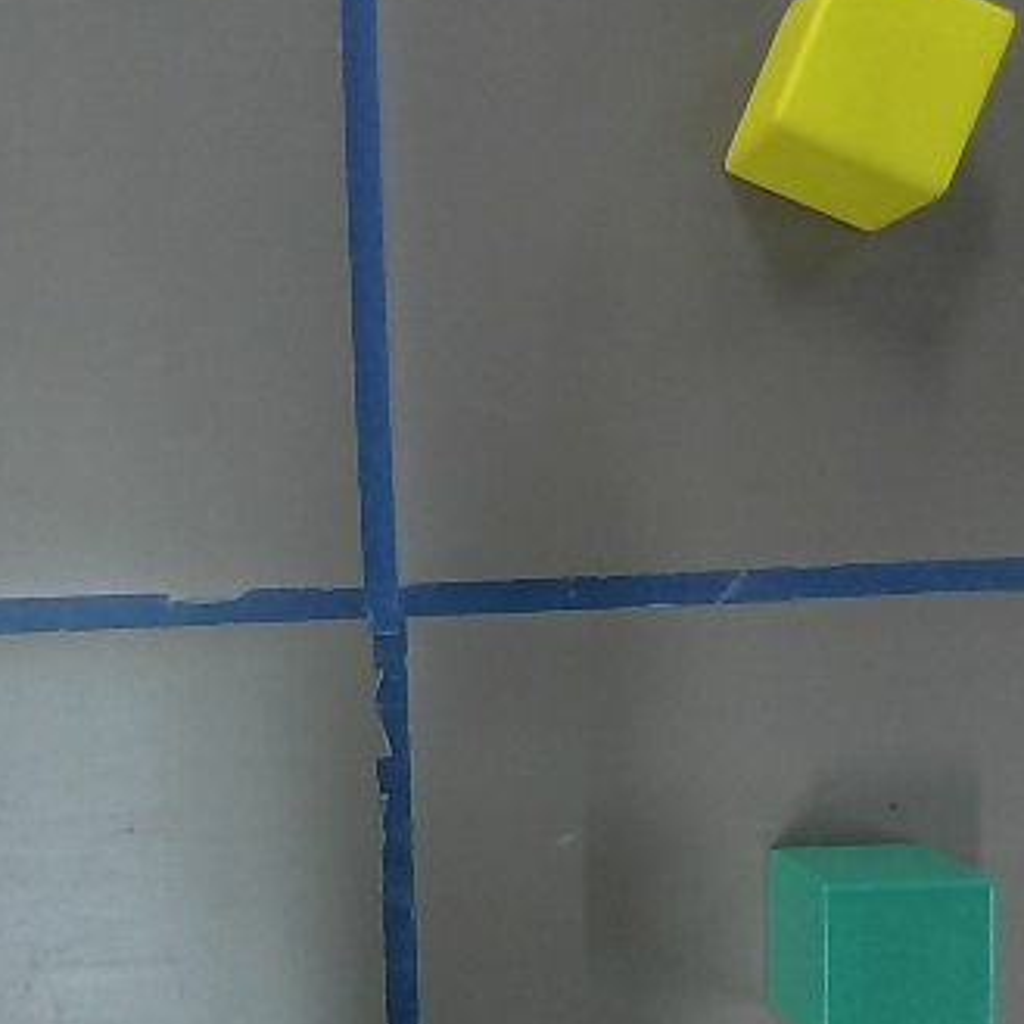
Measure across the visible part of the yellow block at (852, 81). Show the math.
Real span ≈ 5.5 cm
Endpoints: (773, 49), (968, 130)
Span in pixels = √((968 - 773)² + (130 - 49)²) = 211 px
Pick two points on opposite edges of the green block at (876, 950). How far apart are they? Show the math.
Real span ≈ 6.2 cm
Endpoints: (770, 950), (994, 950)
Span in pixels = 994 - 770 = 224 px
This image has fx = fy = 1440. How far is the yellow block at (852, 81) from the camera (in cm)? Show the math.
Depth = focal length · real span / span in pixels = 1440 · 5.5 / 211 = 37.5 cm
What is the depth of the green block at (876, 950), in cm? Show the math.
Depth = focal length · real span / span in pixels = 1440 · 6.2 / 224 = 39.9 cm
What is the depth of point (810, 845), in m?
0.437
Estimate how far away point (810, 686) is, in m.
0.431
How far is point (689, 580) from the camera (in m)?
0.426
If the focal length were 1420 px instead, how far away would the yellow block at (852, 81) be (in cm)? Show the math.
Depth = focal length · real span / span in pixels = 1420 · 5.5 / 211 = 37.0 cm
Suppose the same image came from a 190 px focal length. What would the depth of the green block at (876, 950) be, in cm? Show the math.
Depth = focal length · real span / span in pixels = 190 · 6.2 / 224 = 5.3 cm
